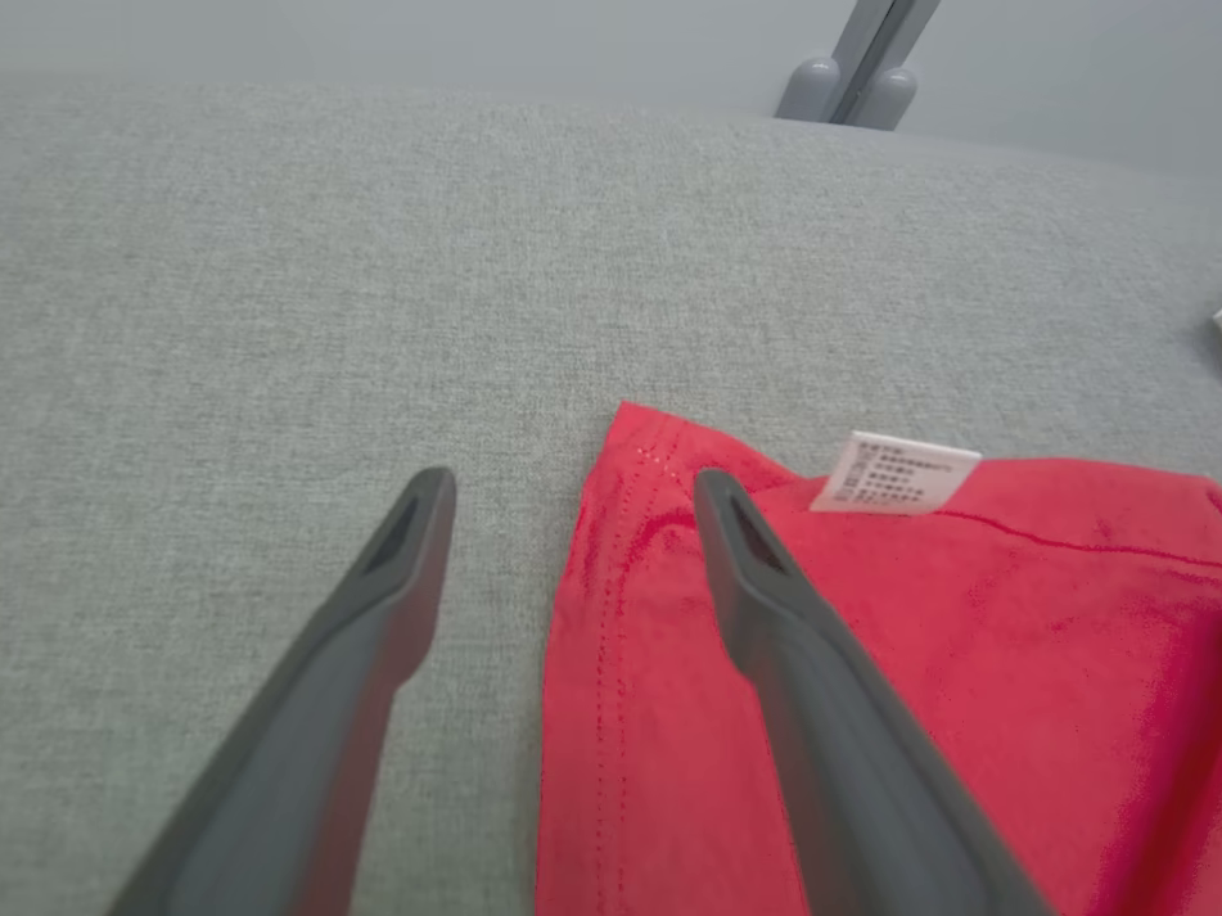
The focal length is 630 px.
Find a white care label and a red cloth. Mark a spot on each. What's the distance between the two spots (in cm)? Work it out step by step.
White care label: at (896, 477), depth ≈ 15.0 cm
Red cloth: at (1141, 646), depth ≈ 15.7 cm
Difference in the image plane ≈ 8.1 cm
Depth difference = 15.7 − 15.0 = 0.7 cm
Total distance = √(difference in the image plane² + depth difference²) = √(8.1² + 0.7²) = 8.1 cm
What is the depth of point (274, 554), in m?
0.147
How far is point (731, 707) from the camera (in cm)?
13.9
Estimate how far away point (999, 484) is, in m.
0.167
